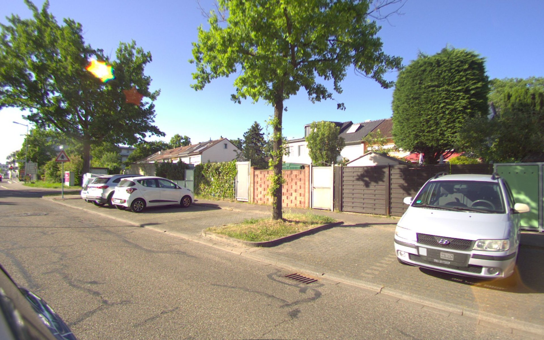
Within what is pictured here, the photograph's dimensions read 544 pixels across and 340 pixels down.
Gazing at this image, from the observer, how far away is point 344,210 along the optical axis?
11.4 meters

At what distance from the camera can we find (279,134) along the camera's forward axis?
8546mm

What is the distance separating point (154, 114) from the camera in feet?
65.6

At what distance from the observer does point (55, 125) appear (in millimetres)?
20750

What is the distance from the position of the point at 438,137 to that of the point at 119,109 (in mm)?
20939

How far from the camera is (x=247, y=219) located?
12.0 meters

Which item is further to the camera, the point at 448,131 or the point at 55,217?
the point at 448,131

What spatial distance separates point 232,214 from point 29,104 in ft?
65.3

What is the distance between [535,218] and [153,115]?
20281 mm

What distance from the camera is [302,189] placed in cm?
1275

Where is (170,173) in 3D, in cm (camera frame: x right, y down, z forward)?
(-699, 31, 2034)

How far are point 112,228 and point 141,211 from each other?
7.06 feet

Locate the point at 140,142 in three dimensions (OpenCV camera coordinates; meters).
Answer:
(-10.04, -2.05, 22.24)

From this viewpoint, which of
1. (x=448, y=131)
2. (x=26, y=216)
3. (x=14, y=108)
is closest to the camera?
(x=26, y=216)

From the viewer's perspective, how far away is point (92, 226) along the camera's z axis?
1010 centimetres

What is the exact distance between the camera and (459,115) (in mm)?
14208

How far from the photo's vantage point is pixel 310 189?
12.5 metres

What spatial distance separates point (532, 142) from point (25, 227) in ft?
57.1

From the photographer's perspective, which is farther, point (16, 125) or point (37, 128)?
point (16, 125)

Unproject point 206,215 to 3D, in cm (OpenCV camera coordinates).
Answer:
(-285, 210, 1320)

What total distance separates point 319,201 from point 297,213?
1.21 meters

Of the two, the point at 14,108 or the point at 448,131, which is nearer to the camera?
the point at 448,131

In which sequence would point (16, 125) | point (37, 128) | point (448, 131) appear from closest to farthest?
point (448, 131), point (37, 128), point (16, 125)
